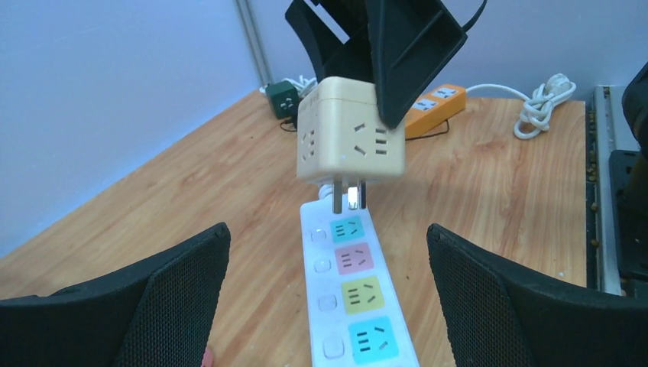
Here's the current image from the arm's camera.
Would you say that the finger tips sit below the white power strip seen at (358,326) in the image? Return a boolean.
False.
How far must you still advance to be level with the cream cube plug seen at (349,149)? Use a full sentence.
Ignoring sideways offset, the cream cube plug seen at (349,149) is ahead of the fingertips along the approach axis by 5.4 centimetres.
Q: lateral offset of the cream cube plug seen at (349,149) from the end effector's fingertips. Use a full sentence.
The off-center distance of the cream cube plug seen at (349,149) from the gripper centerline is 1.1 centimetres to the right.
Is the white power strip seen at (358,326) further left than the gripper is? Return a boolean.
False
